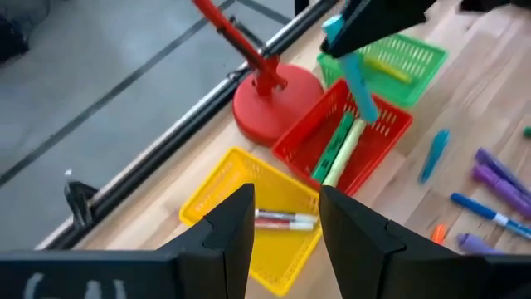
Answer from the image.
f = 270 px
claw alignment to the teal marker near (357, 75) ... Right: 79 millimetres, then up: 36 millimetres
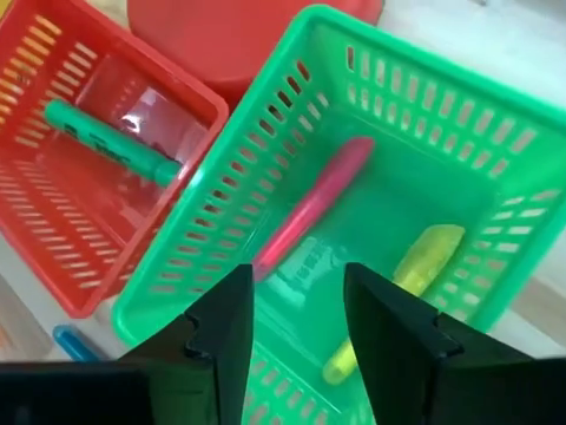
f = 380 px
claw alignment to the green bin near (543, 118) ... Right: 73 millimetres, then up: 42 millimetres
